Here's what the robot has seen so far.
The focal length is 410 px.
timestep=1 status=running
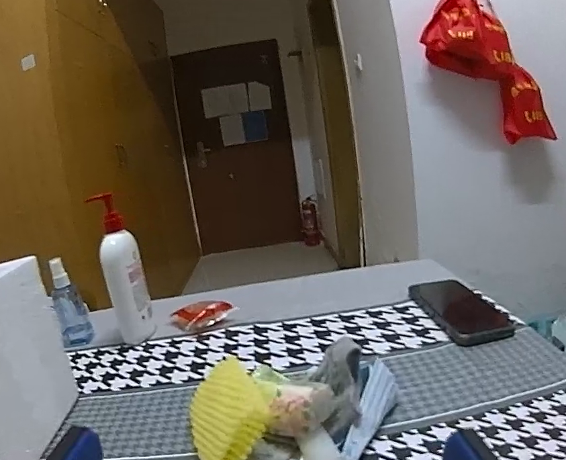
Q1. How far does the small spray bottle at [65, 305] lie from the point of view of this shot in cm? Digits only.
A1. 52

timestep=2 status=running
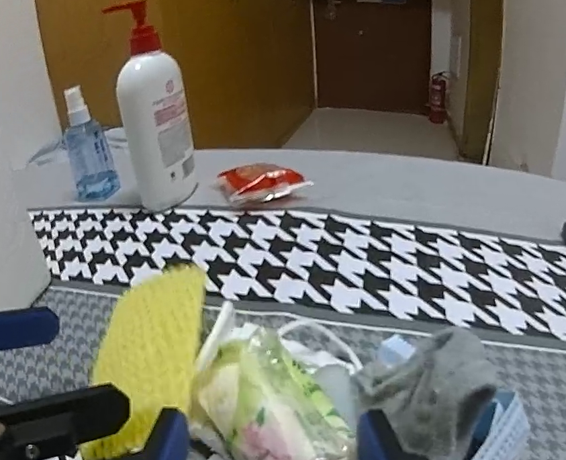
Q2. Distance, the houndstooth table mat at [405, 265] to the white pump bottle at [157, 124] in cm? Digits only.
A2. 23

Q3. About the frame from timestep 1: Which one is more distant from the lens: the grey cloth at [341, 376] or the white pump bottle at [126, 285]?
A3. white pump bottle

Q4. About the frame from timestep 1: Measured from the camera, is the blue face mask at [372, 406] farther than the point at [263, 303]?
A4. no

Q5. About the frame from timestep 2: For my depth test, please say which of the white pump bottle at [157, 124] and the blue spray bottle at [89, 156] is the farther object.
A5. blue spray bottle

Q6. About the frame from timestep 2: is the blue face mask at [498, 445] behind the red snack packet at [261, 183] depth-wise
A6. no

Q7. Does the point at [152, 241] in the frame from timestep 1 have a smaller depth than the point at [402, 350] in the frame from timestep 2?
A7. no

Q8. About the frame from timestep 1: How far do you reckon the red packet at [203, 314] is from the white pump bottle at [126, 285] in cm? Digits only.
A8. 11

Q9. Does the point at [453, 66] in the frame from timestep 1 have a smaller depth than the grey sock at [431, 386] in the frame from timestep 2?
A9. no

